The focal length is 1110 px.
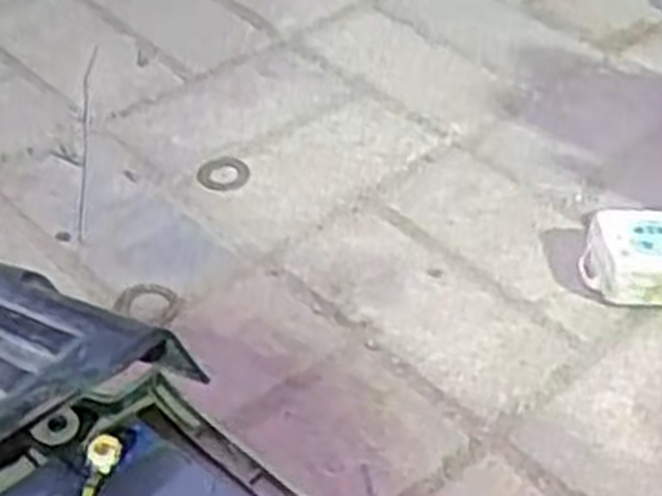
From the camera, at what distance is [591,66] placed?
970mm

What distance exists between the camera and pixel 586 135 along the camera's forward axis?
2.848 feet

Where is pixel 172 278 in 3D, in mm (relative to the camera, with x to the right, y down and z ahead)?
(-104, 20, 726)

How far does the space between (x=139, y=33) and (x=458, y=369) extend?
44.1cm

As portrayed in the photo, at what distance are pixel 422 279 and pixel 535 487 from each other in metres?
0.174

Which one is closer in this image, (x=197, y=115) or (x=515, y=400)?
(x=515, y=400)

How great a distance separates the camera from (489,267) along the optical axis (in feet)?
2.474

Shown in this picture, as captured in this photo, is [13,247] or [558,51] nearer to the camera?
[13,247]

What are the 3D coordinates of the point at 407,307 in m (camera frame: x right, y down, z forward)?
(0.050, 0.038, 0.720)

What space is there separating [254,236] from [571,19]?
43.8 cm

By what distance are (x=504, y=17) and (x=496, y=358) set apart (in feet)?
1.443

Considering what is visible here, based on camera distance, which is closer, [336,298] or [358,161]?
[336,298]

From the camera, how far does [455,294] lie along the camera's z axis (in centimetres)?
72.9

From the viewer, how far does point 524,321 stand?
0.716 metres

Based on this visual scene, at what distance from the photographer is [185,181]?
2.653 ft

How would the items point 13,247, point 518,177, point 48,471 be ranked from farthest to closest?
point 518,177 > point 13,247 > point 48,471

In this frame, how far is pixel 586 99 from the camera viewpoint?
912mm

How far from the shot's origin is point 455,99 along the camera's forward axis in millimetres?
898

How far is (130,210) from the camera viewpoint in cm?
77.9

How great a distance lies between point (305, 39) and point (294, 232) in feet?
0.829

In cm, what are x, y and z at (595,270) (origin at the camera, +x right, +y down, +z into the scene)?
(17.4, 1.5, 73.1)

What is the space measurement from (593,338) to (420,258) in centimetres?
12.7

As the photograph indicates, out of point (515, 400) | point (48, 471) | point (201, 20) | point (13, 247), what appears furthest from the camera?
point (201, 20)
